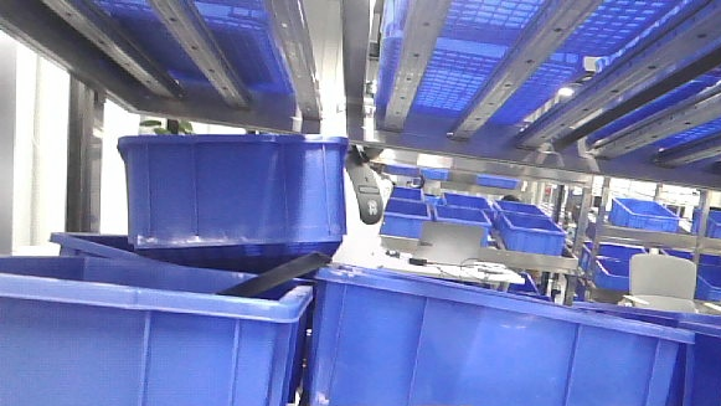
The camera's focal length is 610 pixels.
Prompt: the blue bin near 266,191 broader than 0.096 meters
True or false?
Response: true

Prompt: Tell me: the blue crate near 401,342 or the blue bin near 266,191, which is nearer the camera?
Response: Going with the blue crate.

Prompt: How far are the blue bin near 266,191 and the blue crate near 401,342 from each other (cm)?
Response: approx 37.4 centimeters

